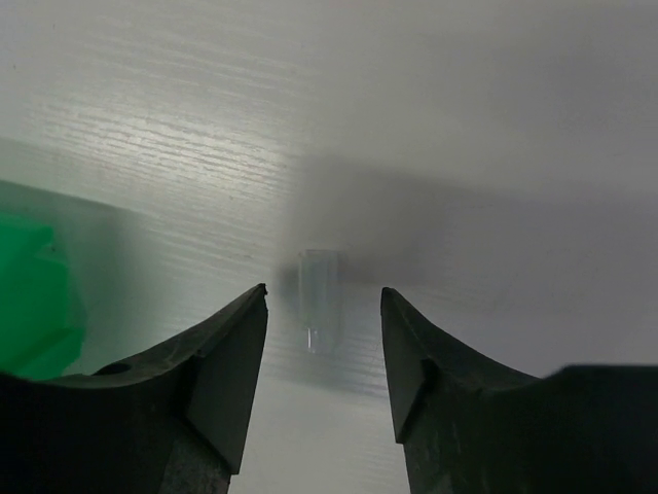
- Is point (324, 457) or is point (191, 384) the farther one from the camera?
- point (324, 457)
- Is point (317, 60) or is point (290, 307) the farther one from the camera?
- point (290, 307)
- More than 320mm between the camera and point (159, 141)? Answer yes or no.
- no
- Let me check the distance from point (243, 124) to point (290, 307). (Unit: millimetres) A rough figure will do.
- 74mm
